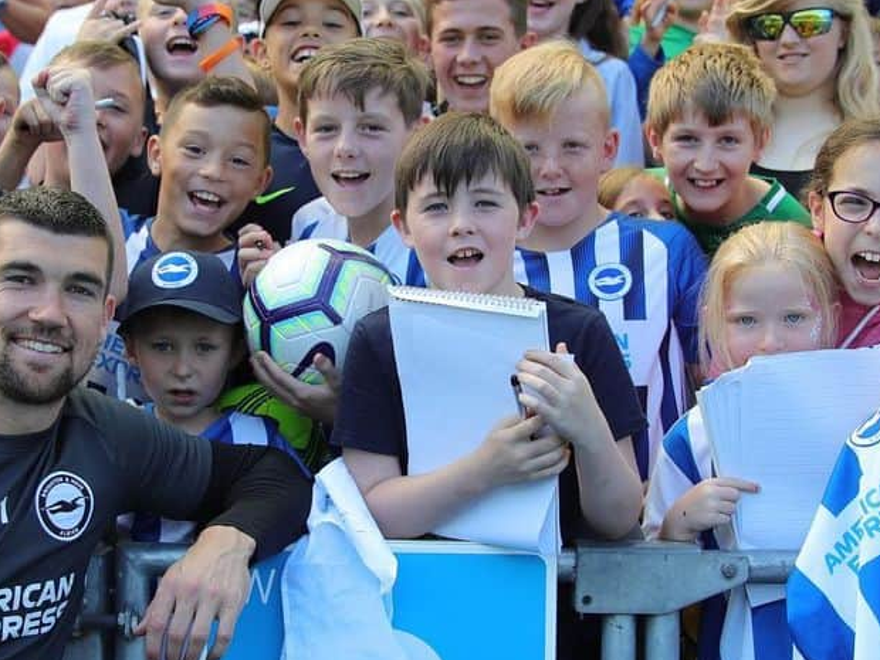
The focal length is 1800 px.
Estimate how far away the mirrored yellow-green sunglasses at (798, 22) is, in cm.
559.0
